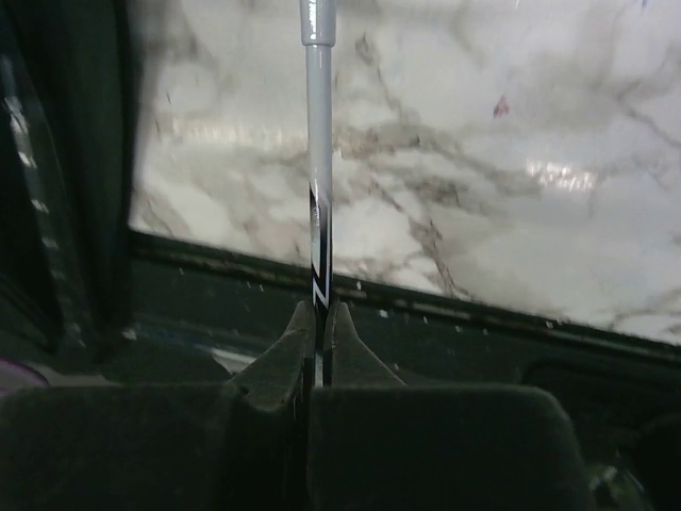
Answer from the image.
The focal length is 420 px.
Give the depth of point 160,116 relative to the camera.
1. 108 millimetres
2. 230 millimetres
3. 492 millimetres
2

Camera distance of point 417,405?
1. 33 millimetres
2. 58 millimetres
1

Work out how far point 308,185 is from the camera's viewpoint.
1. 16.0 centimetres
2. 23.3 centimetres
2

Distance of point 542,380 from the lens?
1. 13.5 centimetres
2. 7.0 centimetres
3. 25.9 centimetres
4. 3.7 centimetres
3

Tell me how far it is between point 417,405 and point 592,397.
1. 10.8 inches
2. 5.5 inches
1

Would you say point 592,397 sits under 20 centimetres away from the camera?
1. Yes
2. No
2

